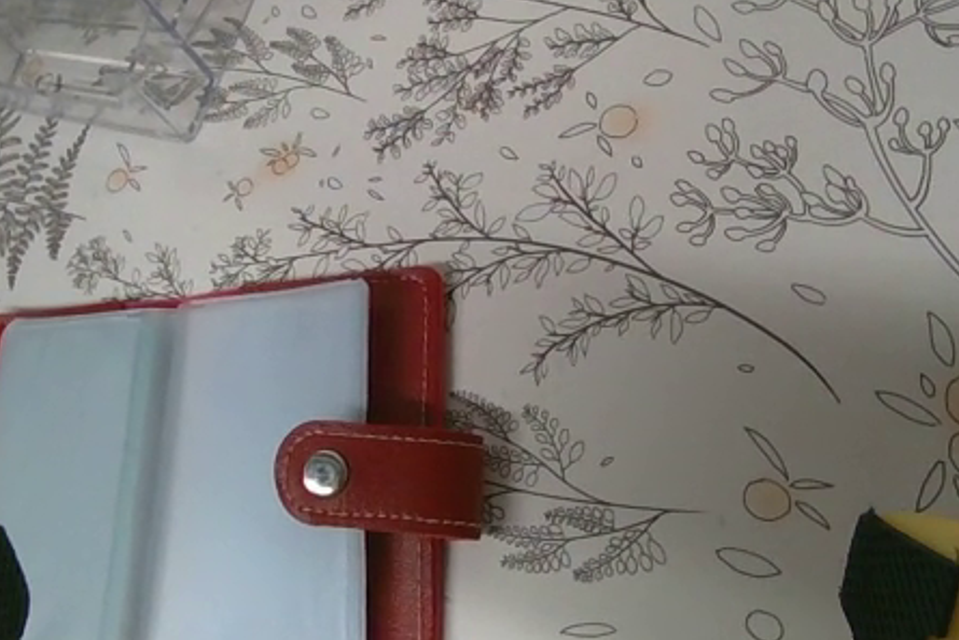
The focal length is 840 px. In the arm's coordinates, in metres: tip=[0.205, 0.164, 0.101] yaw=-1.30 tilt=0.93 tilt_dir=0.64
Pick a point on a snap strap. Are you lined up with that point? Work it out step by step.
Snap strap: at (378, 477)
Going straight down, the gripper lands at: (626, 574)
Error right in the picture ≈ -0.043 m
Error up in the picture ≈ 0.019 m
Picture right, in the arm's axes = (cos(yaw), sin(yaw)) = (cos(-1.30), sin(-1.30)) = (0.267, -0.964)
Picture up, in the arm's axes = (-sin(yaw), cos(yaw)) = (0.964, 0.267)
Move = error right × picture right + error up × picture up = -0.043 × (0.267, -0.964) + 0.019 × (0.964, 0.267) = (0.007, 0.047) m
Goal = tip + move = (0.205, 0.164) + (0.007, 0.047) = (0.212, 0.211) m
Distance to move = √(0.007² + 0.047²) = 0.048 m
Lined up (within 0.02 m)? 0.048 ≥ 0.02, so no
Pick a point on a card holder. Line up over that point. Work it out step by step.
Card holder: at (160, 498)
Going straight down, the gripper lands at: (626, 574)
Error right in the picture ≈ -0.112 m
Error up in the picture ≈ 0.020 m
Picture right, in the arm's axes = (cos(yaw), sin(yaw)) = (cos(-1.30), sin(-1.30)) = (0.267, -0.964)
Picture up, in the arm's axes = (-sin(yaw), cos(yaw)) = (0.964, 0.267)
Move = error right × picture right + error up × picture up = -0.112 × (0.267, -0.964) + 0.020 × (0.964, 0.267) = (-0.011, 0.113) m
Goal = tip + move = (0.205, 0.164) + (-0.011, 0.113) = (0.194, 0.277) m
Distance to move = √((-0.011)² + 0.113²) = 0.114 m
Lined up already (within 0.02 m)? 0.114 ≥ 0.02, so no
